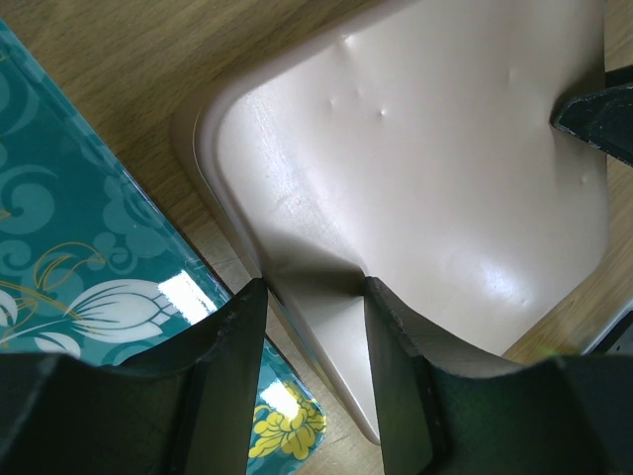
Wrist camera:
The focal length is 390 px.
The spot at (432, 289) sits 17.2 cm from the camera.
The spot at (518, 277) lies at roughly 20.0 cm from the camera.
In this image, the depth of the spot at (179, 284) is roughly 17.6 cm.
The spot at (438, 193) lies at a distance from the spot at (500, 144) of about 3.9 cm.
